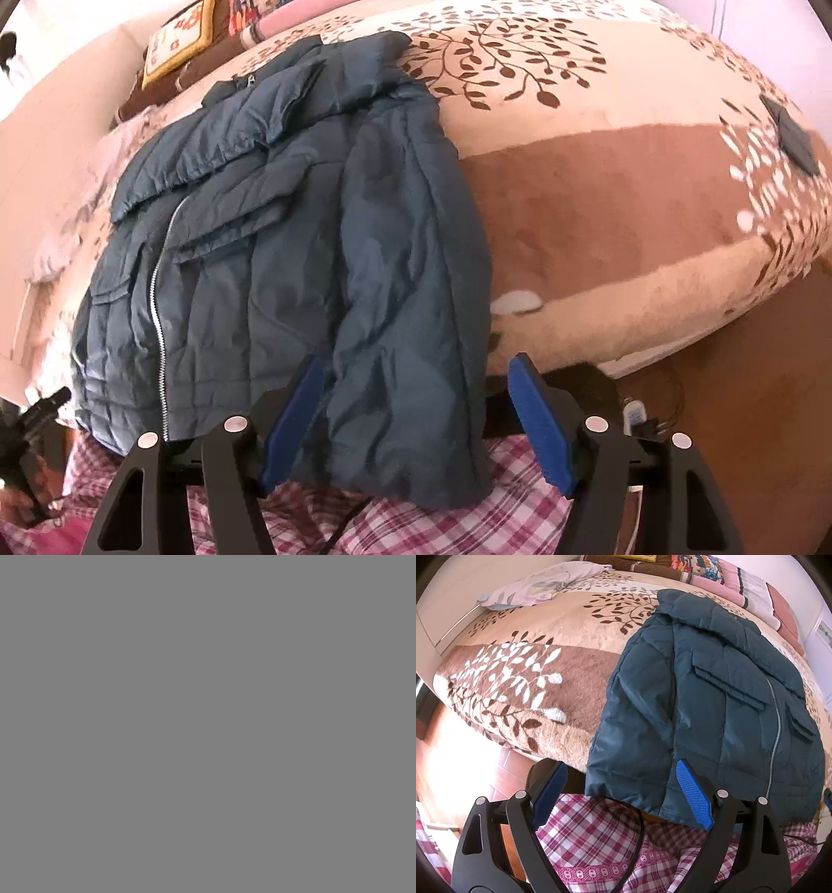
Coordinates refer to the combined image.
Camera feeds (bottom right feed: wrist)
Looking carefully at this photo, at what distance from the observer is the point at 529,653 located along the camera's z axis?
23.8 centimetres

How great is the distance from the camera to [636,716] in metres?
0.154

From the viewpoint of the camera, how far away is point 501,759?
0.605m

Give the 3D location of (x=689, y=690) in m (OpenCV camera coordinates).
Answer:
(0.078, -0.036, 0.170)

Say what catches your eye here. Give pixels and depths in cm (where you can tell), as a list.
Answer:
- sleeve (637, 716): 15.4 cm
- bed (525, 690): 20.7 cm
- pale pillow (541, 589)

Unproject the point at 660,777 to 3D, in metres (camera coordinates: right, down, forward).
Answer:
(0.036, 0.051, 0.138)

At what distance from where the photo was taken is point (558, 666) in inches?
8.80

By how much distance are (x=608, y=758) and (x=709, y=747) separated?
0.350ft

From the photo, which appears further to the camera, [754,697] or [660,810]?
[754,697]

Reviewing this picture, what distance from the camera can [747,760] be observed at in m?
0.143

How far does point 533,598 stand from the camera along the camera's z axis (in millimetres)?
341

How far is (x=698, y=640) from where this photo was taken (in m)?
0.213

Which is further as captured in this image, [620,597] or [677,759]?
[620,597]

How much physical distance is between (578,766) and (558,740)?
0.133 ft

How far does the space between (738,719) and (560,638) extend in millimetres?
318

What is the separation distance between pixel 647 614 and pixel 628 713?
0.300m

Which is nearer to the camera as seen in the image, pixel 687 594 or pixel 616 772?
pixel 616 772

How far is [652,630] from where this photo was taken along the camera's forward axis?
8.89 inches
